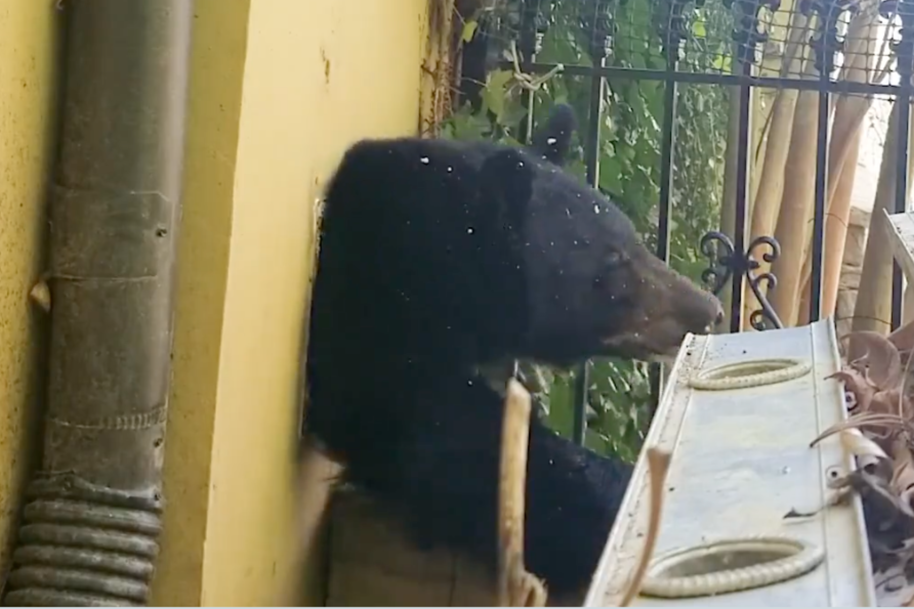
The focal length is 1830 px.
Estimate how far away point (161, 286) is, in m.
2.281
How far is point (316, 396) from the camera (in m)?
2.794
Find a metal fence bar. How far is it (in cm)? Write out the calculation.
Position in the image: (822, 156)
Endpoints: (813, 320), (827, 8)
Size in the image = √((827 - 813)² + (320 - 8)²) = 312 px
True size ≈ 61.3 cm
Depth = focal length · true size / size in the image = 1830 · 61.3 / 312 = 359.5 cm
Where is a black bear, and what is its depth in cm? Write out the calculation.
Position in the image: (466, 310)
Endpoints: (462, 142), (492, 562)
Size in the image = √((492 - 462)² + (562 - 142)²) = 421 px
True size ≈ 65.9 cm
Depth = focal length · true size / size in the image = 1830 · 65.9 / 421 = 286.5 cm
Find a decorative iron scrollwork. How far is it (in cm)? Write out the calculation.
Position in the image: (741, 268)
Endpoints: (710, 232), (782, 327)
Size in the image = √((782 - 710)² + (327 - 232)²) = 119 px
True size ≈ 23.6 cm
Depth = focal length · true size / size in the image = 1830 · 23.6 / 119 = 362.9 cm
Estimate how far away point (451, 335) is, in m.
2.870
